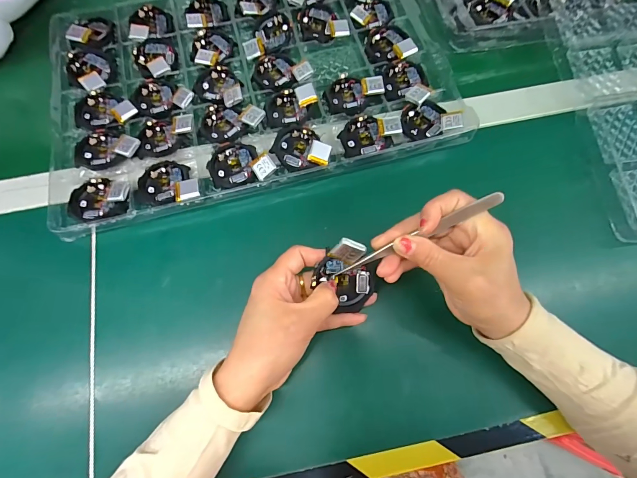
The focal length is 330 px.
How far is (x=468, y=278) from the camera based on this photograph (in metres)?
0.220

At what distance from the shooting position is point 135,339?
0.303 m

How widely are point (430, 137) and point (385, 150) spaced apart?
5.0 cm

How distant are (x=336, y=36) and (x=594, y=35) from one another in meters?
0.285

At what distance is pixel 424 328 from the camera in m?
0.304

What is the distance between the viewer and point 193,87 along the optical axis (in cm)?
38.2

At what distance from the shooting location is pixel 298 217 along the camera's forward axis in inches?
14.33

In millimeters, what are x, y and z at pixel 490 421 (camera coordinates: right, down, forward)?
(144, 153, 276)

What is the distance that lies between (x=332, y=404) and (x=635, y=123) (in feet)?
1.368

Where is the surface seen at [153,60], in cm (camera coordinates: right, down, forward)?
(-19.7, -21.3, 39.4)

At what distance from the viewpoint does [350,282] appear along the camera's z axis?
0.269 metres

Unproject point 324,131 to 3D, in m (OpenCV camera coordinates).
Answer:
(0.006, -0.117, 0.359)

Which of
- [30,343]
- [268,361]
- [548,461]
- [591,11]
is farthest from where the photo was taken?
[548,461]

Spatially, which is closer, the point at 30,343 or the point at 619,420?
the point at 619,420

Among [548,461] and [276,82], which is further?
[548,461]

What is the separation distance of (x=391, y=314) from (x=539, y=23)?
0.371 metres

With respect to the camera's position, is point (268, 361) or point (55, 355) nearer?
point (268, 361)

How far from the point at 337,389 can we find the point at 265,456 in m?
0.080

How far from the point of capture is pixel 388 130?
13.35 inches

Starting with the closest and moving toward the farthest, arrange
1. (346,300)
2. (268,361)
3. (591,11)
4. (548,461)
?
(268,361), (346,300), (591,11), (548,461)

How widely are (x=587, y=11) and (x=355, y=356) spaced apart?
1.485 feet

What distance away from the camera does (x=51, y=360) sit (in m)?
0.477

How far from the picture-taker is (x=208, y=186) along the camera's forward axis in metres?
0.339
